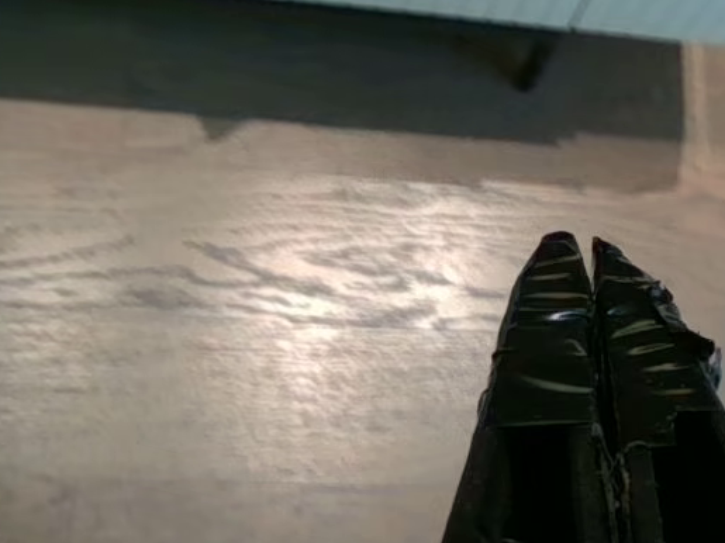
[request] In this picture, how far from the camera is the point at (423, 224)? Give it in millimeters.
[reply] Close to 775 millimeters.
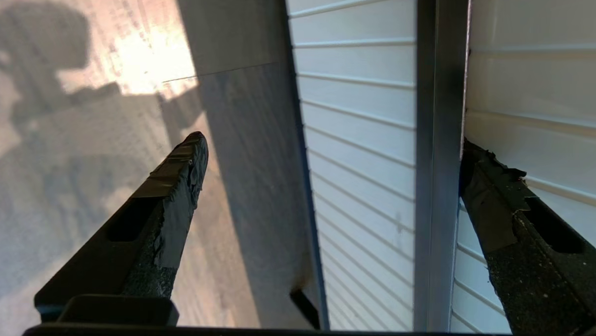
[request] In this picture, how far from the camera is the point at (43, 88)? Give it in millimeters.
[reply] Close to 272 millimeters.
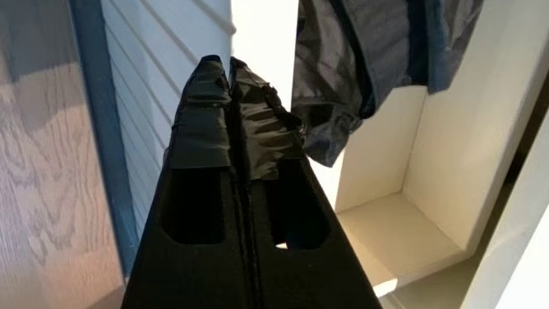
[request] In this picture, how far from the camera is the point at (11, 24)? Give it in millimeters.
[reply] Close to 485 millimeters.
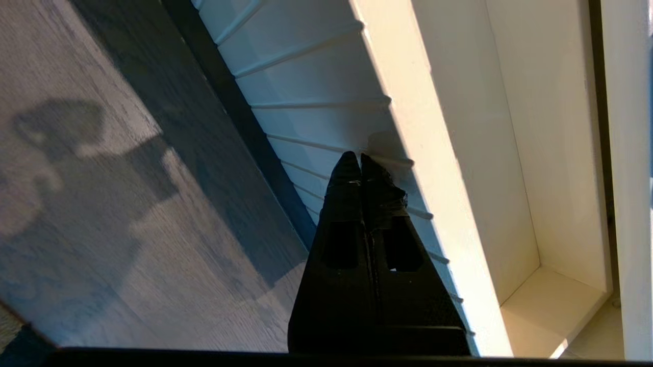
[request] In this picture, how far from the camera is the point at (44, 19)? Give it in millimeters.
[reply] Close to 367 millimeters.
